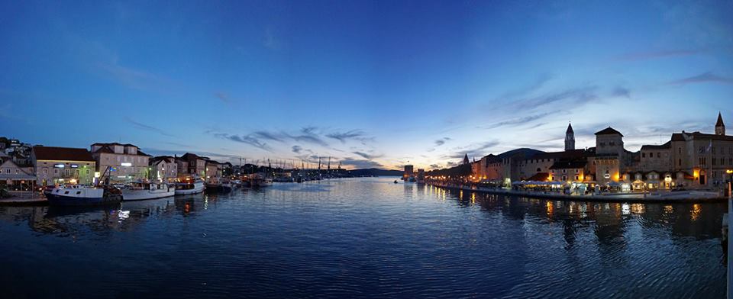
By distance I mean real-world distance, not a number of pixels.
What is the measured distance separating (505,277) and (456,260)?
3286 mm

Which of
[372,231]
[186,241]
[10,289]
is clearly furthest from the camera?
[372,231]

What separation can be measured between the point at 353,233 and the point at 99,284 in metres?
16.0

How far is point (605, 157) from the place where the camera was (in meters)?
73.9

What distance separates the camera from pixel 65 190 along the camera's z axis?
138 feet

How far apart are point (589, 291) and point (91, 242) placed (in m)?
27.7

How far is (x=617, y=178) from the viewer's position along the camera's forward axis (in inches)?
2869

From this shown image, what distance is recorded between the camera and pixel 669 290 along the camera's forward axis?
46.0 ft

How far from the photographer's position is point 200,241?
2327 centimetres

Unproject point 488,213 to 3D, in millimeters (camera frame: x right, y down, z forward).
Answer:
(14699, 7695, 42812)

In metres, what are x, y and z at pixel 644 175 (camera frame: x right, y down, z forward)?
(54.63, 5.02, 69.62)

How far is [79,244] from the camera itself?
71.7ft

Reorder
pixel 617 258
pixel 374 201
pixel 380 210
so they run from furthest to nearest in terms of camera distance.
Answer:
pixel 374 201
pixel 380 210
pixel 617 258

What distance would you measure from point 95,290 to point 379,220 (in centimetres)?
2437

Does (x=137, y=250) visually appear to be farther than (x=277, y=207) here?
No

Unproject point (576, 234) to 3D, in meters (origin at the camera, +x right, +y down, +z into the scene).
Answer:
(15.96, 6.46, 26.91)

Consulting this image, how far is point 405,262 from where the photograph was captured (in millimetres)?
18297

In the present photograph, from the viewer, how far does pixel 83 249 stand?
20.7 metres

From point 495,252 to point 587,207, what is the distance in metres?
36.3

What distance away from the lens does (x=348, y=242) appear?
2336 cm

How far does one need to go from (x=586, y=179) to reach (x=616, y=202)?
23.1 metres

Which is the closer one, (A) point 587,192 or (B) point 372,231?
(B) point 372,231

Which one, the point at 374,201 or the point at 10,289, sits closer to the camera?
the point at 10,289
